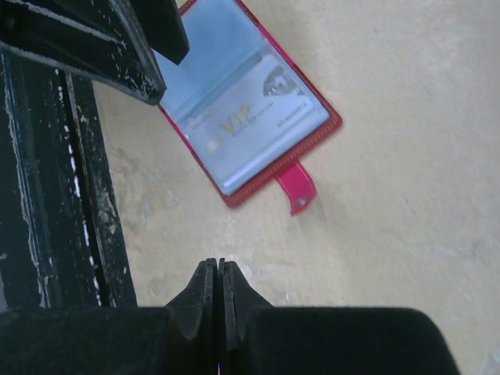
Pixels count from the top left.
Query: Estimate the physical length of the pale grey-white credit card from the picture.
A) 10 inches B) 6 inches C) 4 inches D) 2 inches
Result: C
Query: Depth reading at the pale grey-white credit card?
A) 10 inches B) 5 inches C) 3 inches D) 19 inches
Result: A
